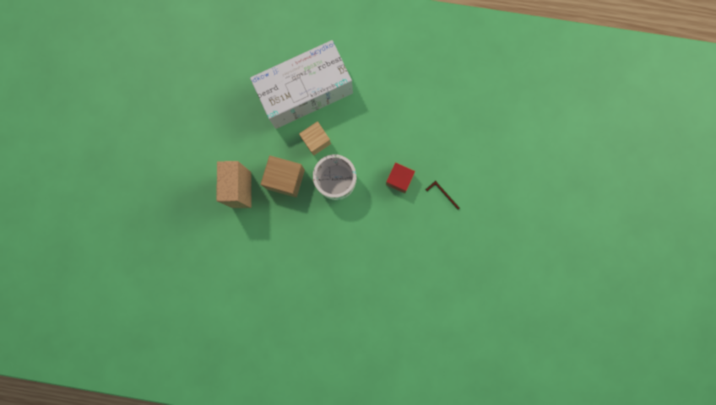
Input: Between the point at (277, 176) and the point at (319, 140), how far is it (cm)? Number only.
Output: 7.2
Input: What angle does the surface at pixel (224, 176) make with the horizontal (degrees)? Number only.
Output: 0
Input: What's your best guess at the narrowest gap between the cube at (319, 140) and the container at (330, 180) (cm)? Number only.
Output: 2.0
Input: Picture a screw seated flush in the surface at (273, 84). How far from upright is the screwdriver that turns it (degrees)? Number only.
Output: 0
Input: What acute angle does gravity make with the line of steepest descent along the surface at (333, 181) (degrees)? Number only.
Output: 90
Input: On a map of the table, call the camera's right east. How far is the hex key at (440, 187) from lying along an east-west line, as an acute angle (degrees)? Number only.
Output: 49
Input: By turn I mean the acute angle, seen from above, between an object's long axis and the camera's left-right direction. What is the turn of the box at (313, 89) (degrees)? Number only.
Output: 25
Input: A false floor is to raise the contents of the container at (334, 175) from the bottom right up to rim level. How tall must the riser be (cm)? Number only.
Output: 4.6
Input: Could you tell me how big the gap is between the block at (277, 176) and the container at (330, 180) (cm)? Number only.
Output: 1.8
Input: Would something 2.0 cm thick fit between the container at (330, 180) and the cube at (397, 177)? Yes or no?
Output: yes
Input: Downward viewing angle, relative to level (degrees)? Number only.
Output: 84
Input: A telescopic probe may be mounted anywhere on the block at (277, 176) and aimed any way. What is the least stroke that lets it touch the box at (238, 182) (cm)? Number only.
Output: 2.0
